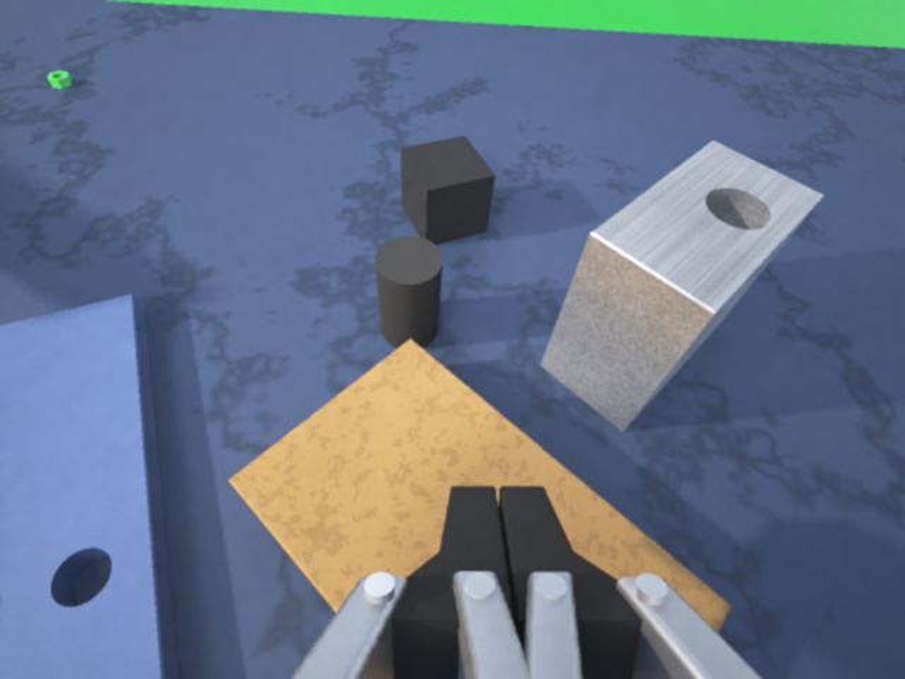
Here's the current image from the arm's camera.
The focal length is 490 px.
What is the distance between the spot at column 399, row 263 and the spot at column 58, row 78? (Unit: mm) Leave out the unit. 268
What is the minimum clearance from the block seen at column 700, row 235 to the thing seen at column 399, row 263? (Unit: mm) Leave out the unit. 42
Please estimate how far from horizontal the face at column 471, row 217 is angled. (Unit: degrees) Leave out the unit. 90
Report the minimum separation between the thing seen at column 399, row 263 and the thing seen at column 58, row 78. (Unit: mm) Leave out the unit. 254
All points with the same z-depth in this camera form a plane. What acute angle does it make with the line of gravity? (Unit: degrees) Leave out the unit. 54
